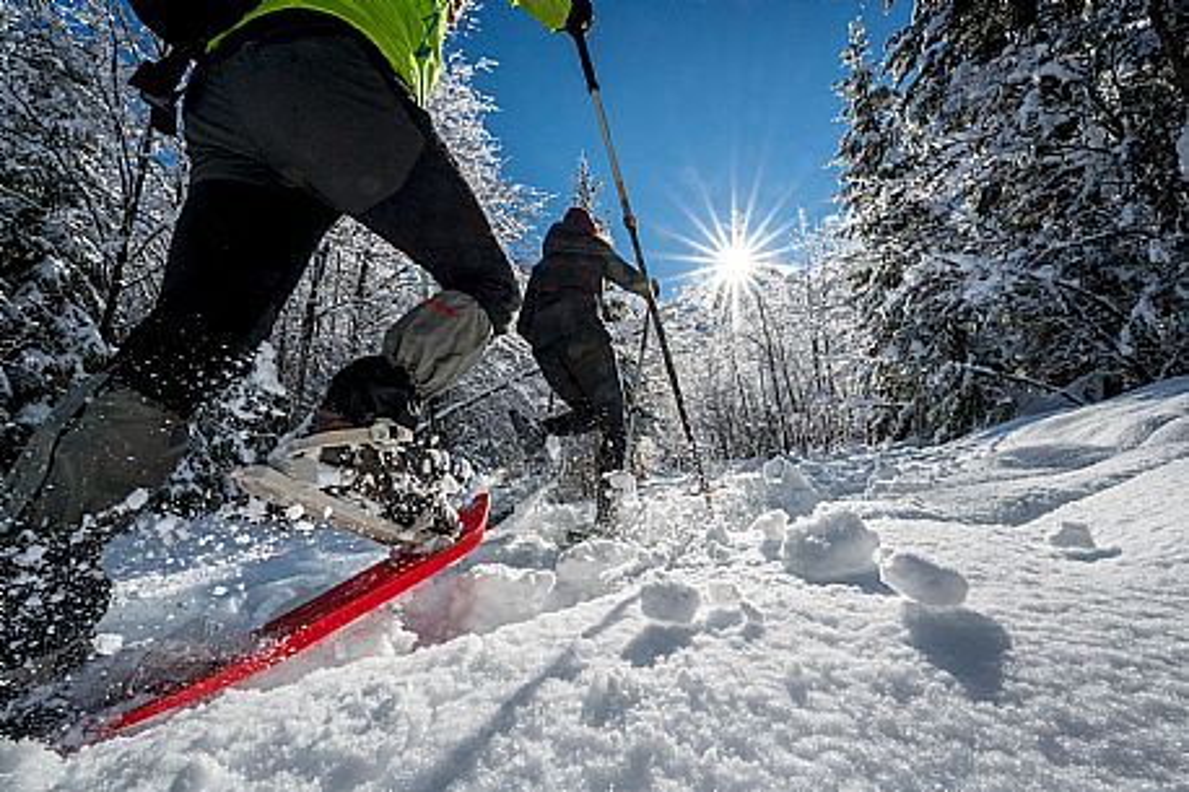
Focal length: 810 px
[request] Can you tell how far the snow clump at pixel <829, 546> is from the camera?
[reply] 1.35m
[request] Can you tell how far the black trouser at pixel <292, 193> is from the camera?
[reply] 1.46m
[request] Can you tell how far the snowshoer at pixel <580, 338> is from the camera?
[reply] 3.74m
[request] need width of the snow clump at pixel <829, 546>
[reply] 0.16m
[request] What is the maximum extent of the snowshoer at pixel <580, 338>?
[reply] 1.50m
